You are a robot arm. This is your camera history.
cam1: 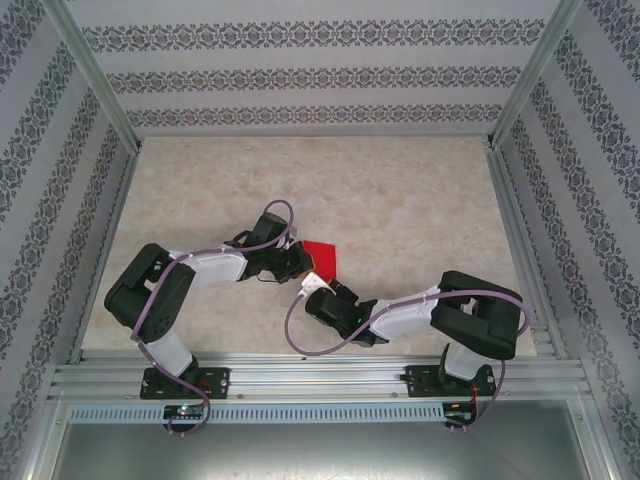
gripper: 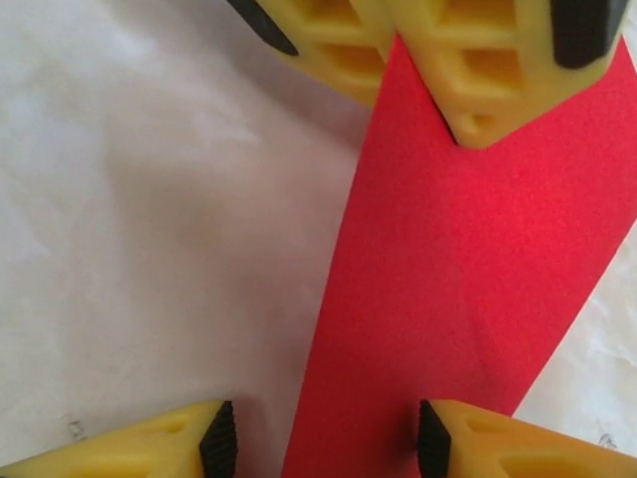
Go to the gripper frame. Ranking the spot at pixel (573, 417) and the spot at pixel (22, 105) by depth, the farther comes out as the spot at pixel (573, 417).
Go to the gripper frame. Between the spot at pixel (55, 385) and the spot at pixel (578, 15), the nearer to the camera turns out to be the spot at pixel (578, 15).
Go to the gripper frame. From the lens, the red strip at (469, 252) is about 110mm away.
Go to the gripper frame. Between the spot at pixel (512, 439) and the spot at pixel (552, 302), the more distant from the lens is the spot at pixel (552, 302).
